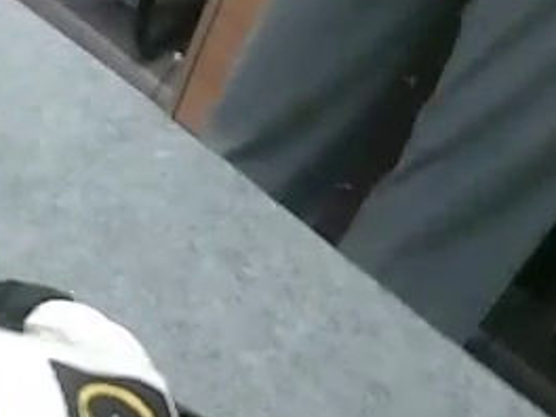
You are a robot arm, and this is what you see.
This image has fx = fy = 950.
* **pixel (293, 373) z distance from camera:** 49 cm
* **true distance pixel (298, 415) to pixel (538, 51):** 53 cm
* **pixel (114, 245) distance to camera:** 50 cm
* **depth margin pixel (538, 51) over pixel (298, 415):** 41 cm
